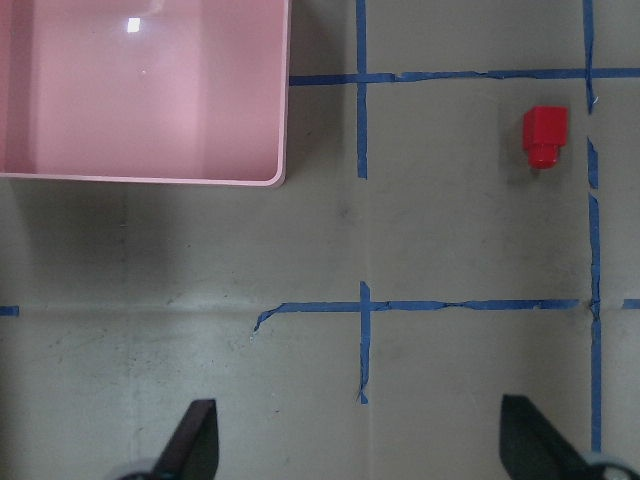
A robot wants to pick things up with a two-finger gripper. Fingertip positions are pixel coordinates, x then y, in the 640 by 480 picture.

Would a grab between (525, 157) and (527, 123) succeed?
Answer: No

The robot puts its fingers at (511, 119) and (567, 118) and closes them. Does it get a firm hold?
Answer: Yes

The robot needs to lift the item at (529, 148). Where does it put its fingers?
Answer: [[523, 100], [555, 177]]

